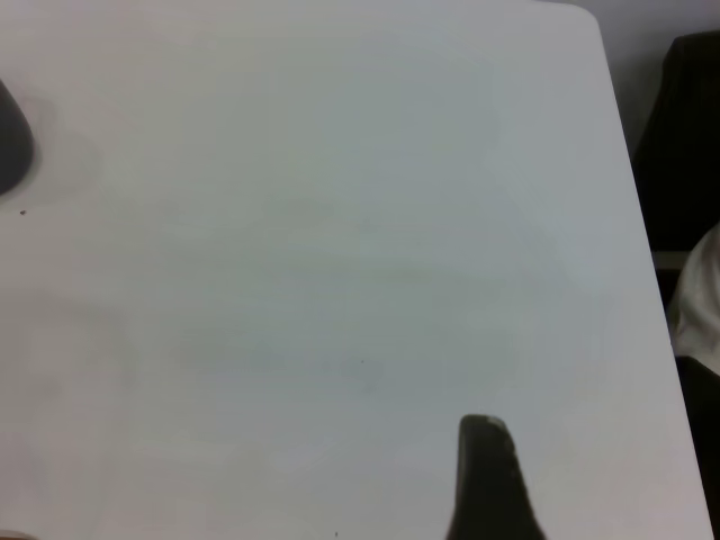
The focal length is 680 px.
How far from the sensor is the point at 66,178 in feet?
1.904

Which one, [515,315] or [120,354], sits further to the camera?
[515,315]

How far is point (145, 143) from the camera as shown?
1.991ft

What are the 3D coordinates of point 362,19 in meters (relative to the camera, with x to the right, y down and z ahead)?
(0.009, -0.268, 0.718)

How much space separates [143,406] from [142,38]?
383 millimetres

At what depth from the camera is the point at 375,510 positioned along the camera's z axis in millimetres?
457

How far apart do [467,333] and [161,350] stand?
0.760ft

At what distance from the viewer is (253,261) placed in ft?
1.811

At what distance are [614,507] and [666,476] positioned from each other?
0.048m

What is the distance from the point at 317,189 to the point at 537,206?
193 mm

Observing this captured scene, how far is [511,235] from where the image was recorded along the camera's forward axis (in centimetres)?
58.6

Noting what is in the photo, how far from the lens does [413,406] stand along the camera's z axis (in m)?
0.497

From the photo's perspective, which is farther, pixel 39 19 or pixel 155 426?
pixel 39 19

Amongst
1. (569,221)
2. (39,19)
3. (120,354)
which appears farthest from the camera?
(39,19)

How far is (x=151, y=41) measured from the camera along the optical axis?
676 mm

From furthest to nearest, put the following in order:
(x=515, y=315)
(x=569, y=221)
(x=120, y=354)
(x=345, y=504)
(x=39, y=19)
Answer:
(x=39, y=19), (x=569, y=221), (x=515, y=315), (x=120, y=354), (x=345, y=504)

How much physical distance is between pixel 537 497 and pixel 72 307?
363 mm

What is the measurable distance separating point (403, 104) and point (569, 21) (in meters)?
0.229

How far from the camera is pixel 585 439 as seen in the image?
49.5cm

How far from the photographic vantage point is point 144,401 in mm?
484

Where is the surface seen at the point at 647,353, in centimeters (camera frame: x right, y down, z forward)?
(22.8, 6.1, 53.6)

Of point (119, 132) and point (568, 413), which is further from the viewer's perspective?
point (119, 132)

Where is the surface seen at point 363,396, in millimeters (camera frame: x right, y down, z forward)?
(7, 88, 498)
